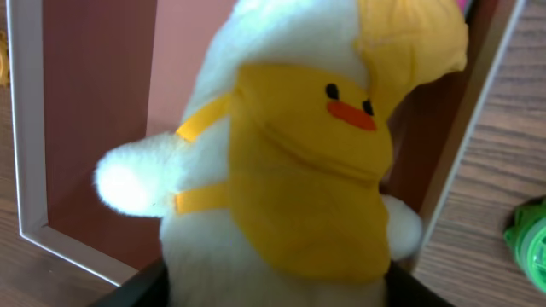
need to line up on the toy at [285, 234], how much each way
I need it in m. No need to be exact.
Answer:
Right by 0.00 m, then up by 0.03 m
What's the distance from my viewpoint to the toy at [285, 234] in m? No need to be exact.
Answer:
About 0.06 m
